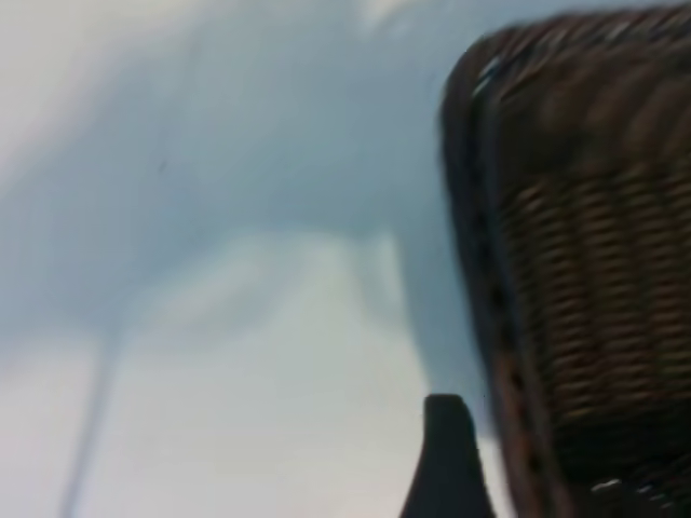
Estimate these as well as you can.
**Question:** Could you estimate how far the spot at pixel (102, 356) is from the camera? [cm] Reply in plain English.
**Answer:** The distance between the lens and the spot at pixel (102, 356) is 24.4 cm.

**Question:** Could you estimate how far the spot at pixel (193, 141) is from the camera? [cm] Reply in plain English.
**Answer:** The distance between the lens and the spot at pixel (193, 141) is 24.9 cm.

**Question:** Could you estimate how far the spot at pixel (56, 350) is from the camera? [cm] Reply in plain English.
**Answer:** The distance between the lens and the spot at pixel (56, 350) is 24.1 cm.

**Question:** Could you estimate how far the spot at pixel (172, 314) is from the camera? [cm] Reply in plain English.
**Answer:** The distance between the lens and the spot at pixel (172, 314) is 24.5 cm.

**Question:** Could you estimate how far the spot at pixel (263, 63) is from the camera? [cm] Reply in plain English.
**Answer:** The distance between the lens and the spot at pixel (263, 63) is 25.1 cm.

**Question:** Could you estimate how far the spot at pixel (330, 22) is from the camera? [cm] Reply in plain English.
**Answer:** The distance between the lens and the spot at pixel (330, 22) is 25.3 cm.

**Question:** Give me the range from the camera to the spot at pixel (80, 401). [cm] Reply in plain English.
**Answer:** The camera sees the spot at pixel (80, 401) at a depth of 24.2 cm.

